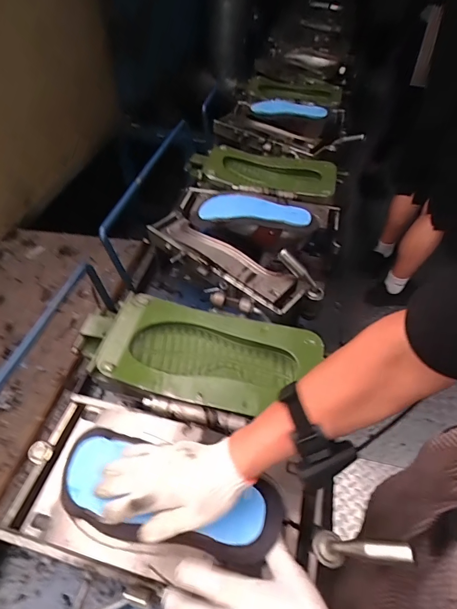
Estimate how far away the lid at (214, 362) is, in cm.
60.0
